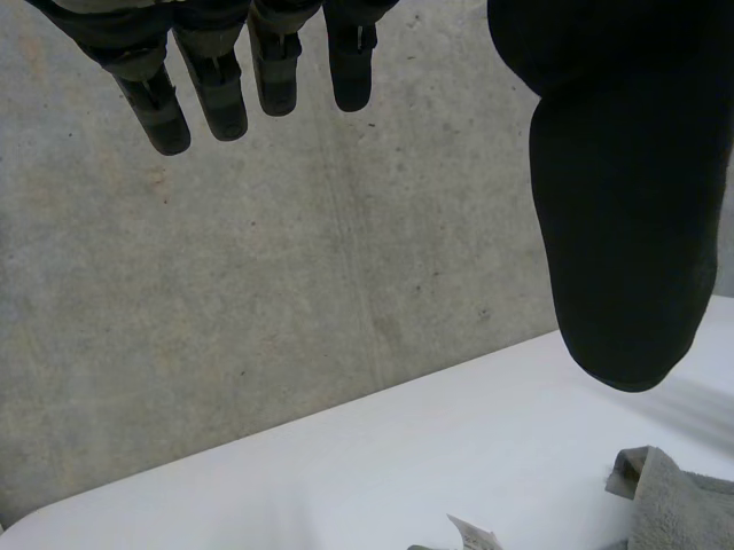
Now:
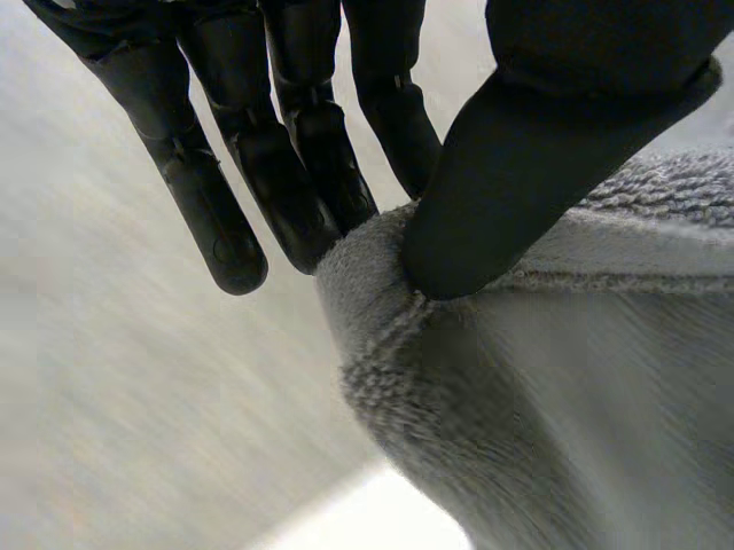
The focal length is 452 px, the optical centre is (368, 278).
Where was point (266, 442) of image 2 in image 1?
[294, 339]
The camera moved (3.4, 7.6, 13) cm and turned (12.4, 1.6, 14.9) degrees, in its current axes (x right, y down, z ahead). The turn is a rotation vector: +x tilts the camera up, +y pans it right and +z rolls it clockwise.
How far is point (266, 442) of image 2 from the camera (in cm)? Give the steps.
In image 1: (294, 339)
Lens distortion: small
With the camera's turn undone = (294, 339) rotated by (-12.4, -1.6, -14.9) degrees = (309, 463)
Parallax in x = 309 - 266 = 43 px
Pixels from centre = 309 - 368 = -59 px
Depth = (focal length * move right - pixels from centre * move ahead) / parallax = (452 * 3.4 - (-59) * 13) / 43 = (1536.8 - (-767)) / 43 = 2303.8 / 43 = 53.6 cm
